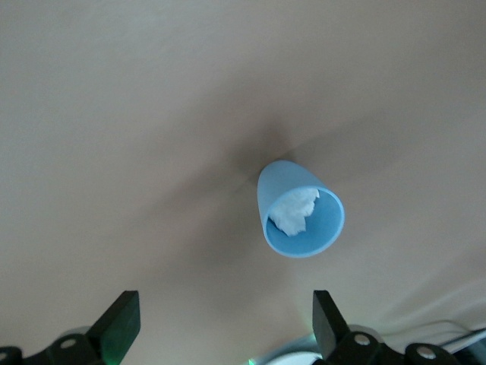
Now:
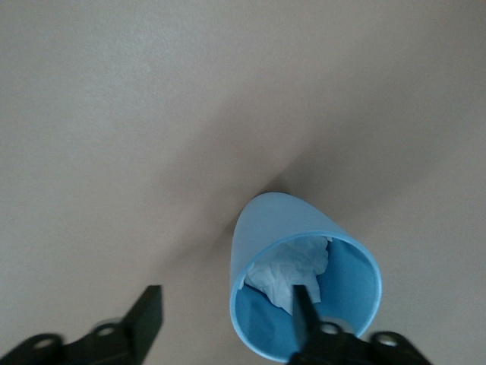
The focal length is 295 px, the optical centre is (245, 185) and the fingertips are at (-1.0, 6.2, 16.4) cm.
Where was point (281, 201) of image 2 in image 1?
[289, 167]
